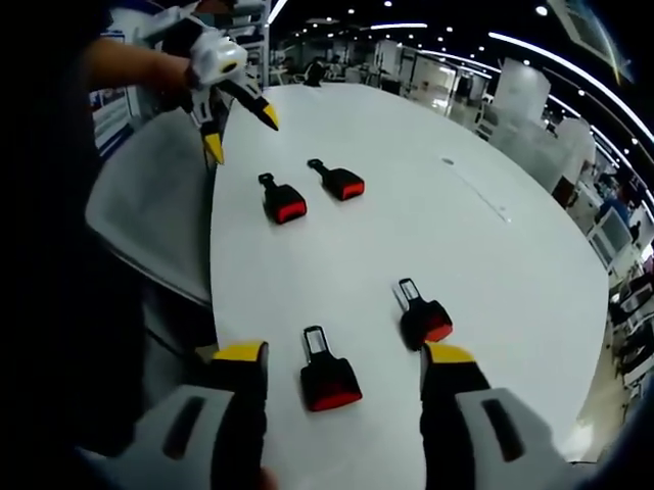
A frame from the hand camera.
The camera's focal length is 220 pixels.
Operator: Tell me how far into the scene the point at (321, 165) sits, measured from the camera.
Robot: Roughly 0.428 metres
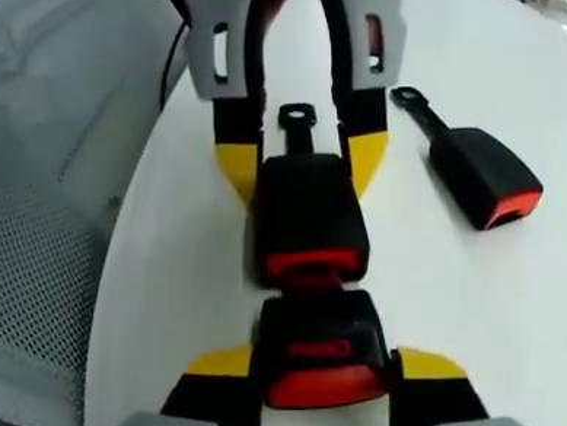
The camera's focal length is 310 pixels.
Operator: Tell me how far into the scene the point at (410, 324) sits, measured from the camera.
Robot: Roughly 0.132 metres
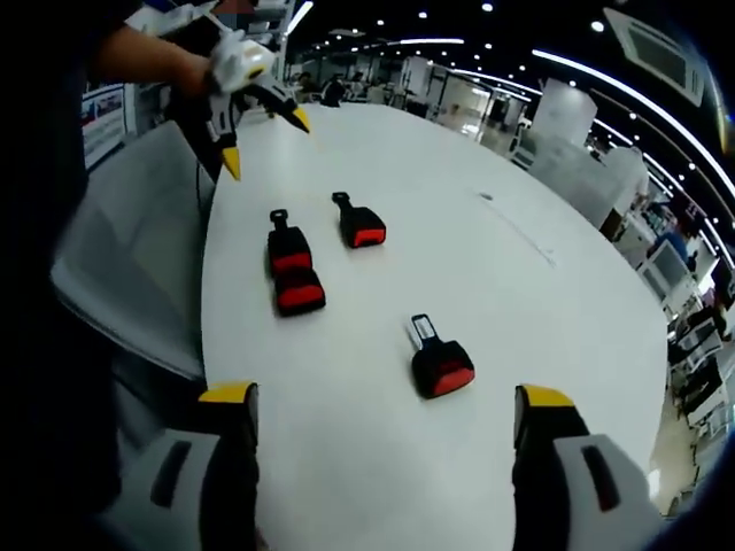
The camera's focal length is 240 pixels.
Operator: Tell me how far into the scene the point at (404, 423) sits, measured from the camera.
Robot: Roughly 0.185 metres
